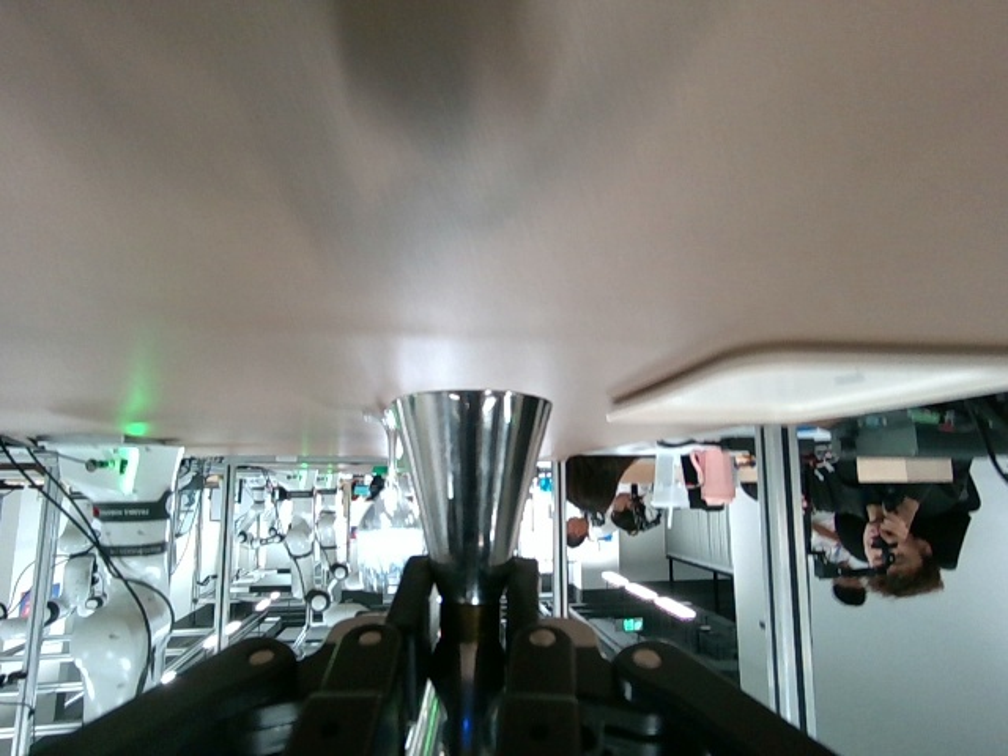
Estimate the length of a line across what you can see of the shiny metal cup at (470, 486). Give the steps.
Actual span: about 5.0 cm
Opposite edges: (470, 391), (470, 604)
Apparent span = 604 - 391 = 213 px
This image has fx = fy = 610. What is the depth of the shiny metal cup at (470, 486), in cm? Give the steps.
Depth = focal length * actual span / apparent span = 610 * 5.0 / 213 = 14.3 cm
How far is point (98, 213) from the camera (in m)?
0.177
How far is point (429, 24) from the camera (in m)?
0.105
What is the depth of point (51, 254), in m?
0.209
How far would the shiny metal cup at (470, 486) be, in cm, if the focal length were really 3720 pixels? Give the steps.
Depth = focal length * actual span / apparent span = 3720 * 5.0 / 213 = 87.3 cm
